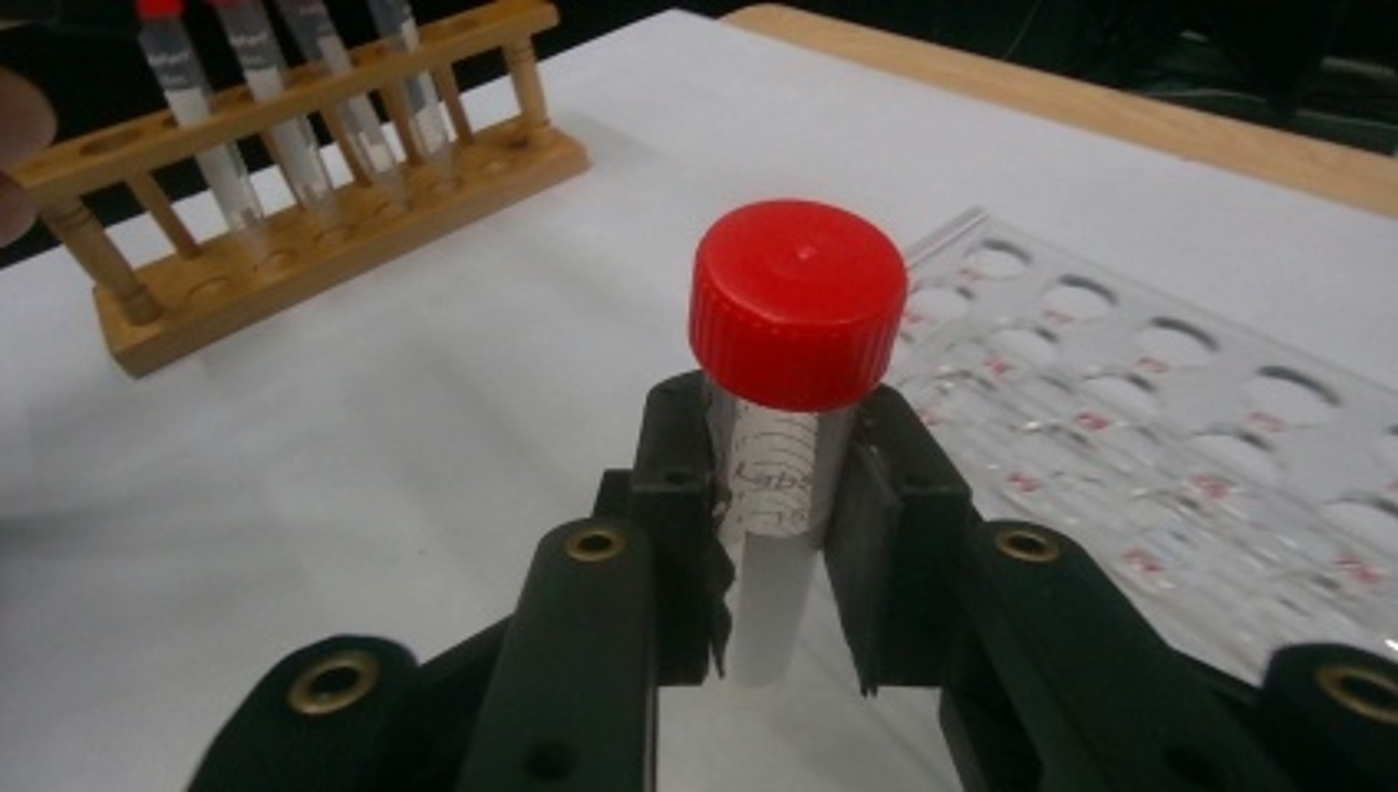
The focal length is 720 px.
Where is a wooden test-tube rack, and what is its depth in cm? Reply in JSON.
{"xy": [182, 301], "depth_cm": 32.3}
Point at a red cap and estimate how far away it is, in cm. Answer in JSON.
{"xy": [799, 295], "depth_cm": 5.6}
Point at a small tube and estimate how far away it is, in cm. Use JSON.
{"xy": [308, 176], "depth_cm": 33.2}
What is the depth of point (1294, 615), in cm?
12.0
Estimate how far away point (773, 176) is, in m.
0.376
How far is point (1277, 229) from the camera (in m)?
0.301
